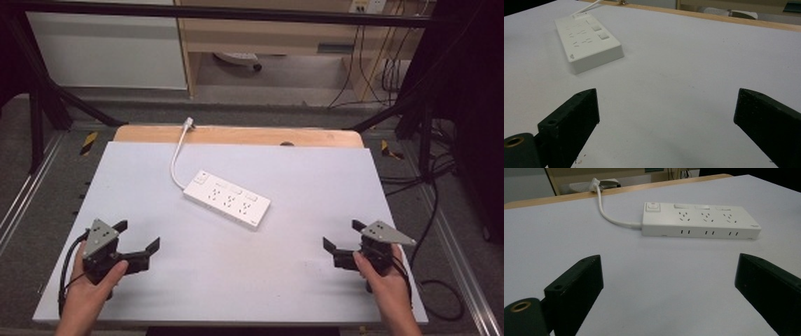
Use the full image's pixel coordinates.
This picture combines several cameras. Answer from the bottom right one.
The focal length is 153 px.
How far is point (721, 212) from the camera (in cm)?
30.3
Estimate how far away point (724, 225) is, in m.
0.268
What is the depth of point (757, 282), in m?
0.078
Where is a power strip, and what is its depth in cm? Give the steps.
Position in the image: (700, 220)
Endpoints: (643, 218), (757, 222)
Span in pixels = sqrt((757 - 643)**2 + (222 - 218)**2) = 114 px
Real span ~ 21.2 cm
Distance = focal length * real span / span in pixels = 153 * 21.2 / 114 = 28.5 cm
